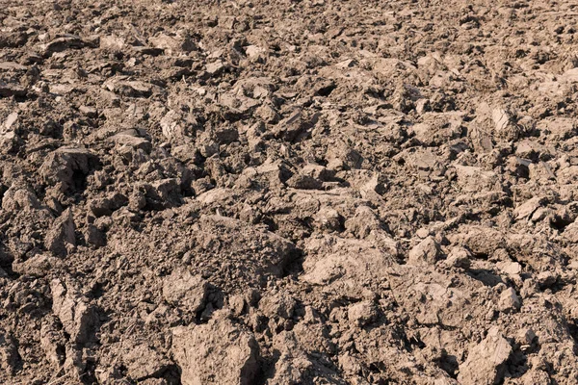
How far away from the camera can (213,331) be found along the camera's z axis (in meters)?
2.57

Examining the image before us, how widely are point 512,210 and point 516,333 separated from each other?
105 cm

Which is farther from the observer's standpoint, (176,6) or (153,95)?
(176,6)

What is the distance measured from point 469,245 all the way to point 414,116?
1497 mm

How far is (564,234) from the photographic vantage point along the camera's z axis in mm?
3230

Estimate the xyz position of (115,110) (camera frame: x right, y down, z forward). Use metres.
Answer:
(-1.22, -0.58, 4.28)

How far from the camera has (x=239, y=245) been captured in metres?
3.06

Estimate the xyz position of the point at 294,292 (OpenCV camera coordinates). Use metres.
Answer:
(0.03, 0.47, 2.87)

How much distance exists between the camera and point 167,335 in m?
2.66

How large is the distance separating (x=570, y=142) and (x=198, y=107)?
8.34ft

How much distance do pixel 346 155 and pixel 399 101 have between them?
927 millimetres

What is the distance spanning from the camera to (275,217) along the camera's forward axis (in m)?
3.34

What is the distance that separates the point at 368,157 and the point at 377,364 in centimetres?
167

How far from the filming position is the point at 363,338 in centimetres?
265

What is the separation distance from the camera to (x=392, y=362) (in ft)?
8.36

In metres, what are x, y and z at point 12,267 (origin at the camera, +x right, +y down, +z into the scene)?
(-1.38, 0.37, 3.03)

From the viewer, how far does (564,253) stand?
3.14 metres

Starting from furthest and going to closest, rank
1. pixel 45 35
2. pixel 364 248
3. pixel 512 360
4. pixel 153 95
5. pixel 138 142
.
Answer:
pixel 45 35
pixel 153 95
pixel 138 142
pixel 364 248
pixel 512 360

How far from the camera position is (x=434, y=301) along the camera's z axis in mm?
2758

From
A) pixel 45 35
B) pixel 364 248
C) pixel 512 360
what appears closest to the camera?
pixel 512 360

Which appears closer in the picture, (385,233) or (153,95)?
(385,233)

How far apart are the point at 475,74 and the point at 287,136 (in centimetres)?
188
